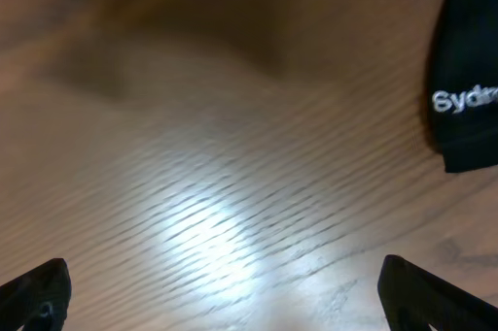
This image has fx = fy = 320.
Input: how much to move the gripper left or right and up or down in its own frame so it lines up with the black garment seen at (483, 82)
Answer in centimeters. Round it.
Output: right 11, then up 5
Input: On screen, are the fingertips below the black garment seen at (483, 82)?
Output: yes
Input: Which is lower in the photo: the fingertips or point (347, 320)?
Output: point (347, 320)
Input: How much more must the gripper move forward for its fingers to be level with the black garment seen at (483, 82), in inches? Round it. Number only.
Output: 3
